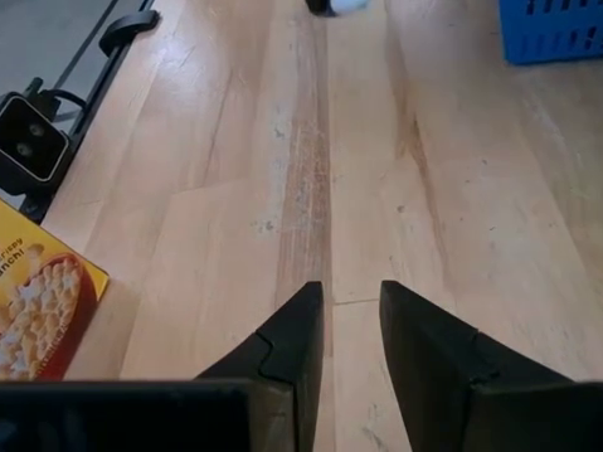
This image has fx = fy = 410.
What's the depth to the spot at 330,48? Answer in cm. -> 27.7 cm
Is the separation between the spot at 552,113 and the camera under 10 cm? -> no
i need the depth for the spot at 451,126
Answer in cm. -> 20.3 cm
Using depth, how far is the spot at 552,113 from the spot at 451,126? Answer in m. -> 0.045 m
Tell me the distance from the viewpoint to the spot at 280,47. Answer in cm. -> 29.7 cm
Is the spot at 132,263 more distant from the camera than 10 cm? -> yes
